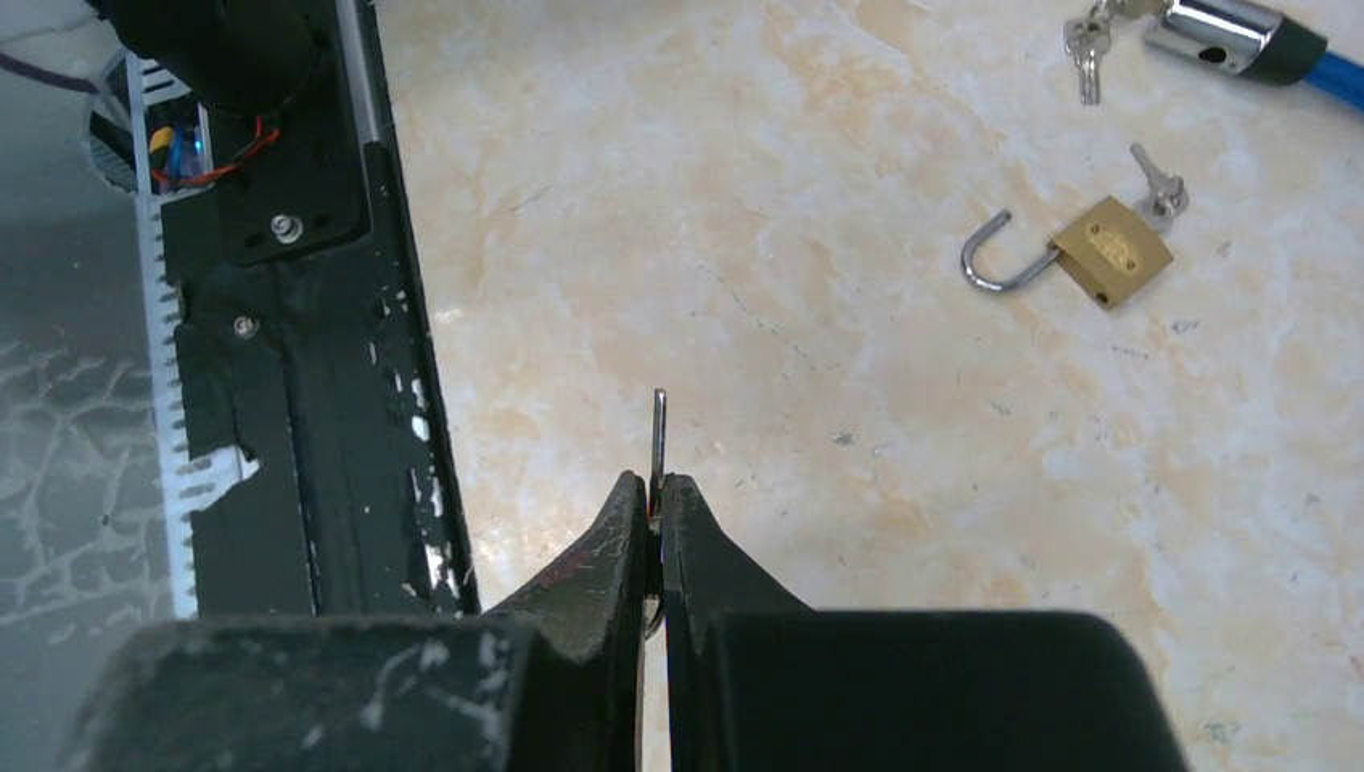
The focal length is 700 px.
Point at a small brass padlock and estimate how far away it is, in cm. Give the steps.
Position in the image: (1110, 250)
Opposite edges: (993, 292), (1187, 194)
Size in pixels = √((1187 - 993)² + (292 - 194)²) = 217 px
True size ≈ 9.2 cm
Distance from the camera = focal length · true size / size in pixels = 700 · 9.2 / 217 = 29.7 cm
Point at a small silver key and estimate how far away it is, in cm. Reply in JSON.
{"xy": [1091, 44], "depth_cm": 30.5}
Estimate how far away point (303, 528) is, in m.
0.301
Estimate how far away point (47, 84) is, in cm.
36.4
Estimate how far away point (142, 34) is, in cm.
26.8
